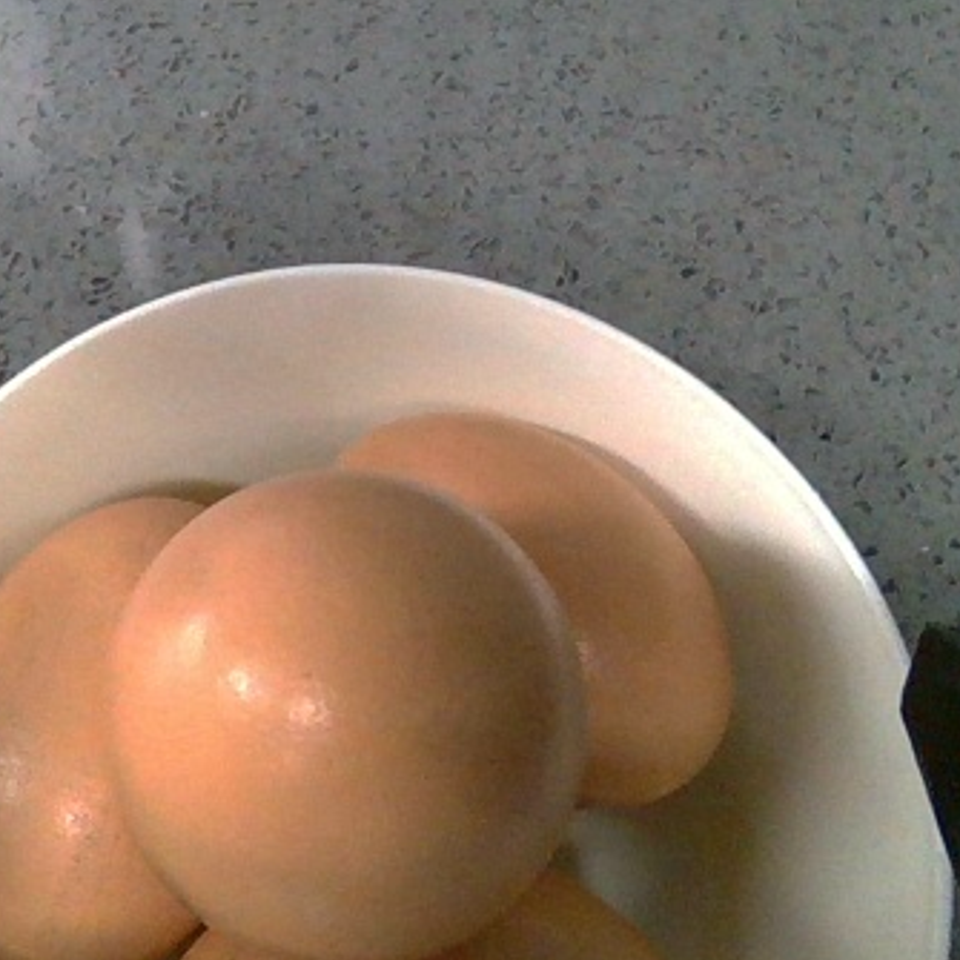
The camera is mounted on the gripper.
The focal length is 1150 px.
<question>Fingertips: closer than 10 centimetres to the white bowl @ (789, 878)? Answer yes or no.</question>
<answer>yes</answer>
